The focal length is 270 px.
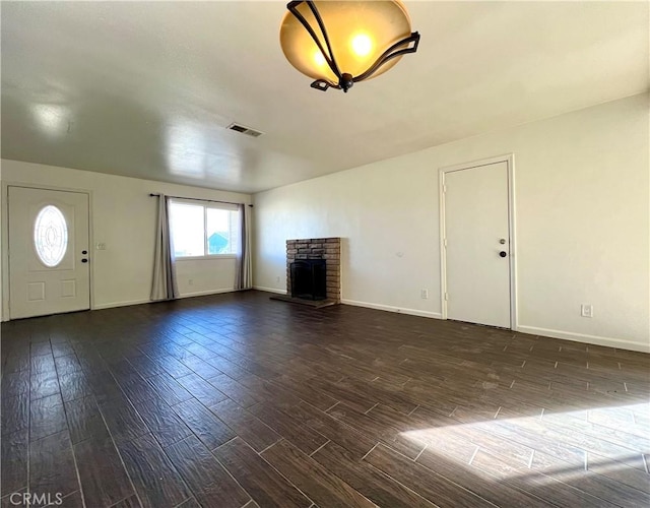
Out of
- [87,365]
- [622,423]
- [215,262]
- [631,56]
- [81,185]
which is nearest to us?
[622,423]

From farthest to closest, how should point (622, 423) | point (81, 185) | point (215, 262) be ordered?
point (215, 262), point (81, 185), point (622, 423)

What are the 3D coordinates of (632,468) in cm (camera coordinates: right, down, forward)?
(149, 104, 130)

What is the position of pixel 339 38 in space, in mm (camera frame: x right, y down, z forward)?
(62, -905, 1129)

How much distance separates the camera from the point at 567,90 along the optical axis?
8.41ft

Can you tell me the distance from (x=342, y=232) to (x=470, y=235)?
2.26 metres

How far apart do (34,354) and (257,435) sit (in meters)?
2.97

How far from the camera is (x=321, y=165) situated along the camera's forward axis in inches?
187

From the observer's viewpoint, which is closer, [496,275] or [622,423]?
[622,423]

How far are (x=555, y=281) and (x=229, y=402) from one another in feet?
11.9

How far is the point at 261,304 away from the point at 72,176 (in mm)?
3977

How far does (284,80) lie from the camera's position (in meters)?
2.26

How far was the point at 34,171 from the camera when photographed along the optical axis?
437cm

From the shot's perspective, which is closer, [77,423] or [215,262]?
[77,423]

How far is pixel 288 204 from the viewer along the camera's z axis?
20.6ft

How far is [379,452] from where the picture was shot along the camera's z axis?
1423 millimetres

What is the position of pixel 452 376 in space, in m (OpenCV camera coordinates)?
(1.06, 1.02, 2.23)

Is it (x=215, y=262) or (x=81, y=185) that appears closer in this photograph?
(x=81, y=185)

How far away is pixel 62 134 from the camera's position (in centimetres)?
328

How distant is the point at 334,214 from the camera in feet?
17.6

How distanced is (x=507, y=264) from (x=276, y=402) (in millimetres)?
3190

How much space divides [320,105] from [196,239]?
484 centimetres

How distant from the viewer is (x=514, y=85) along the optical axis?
2.45 meters
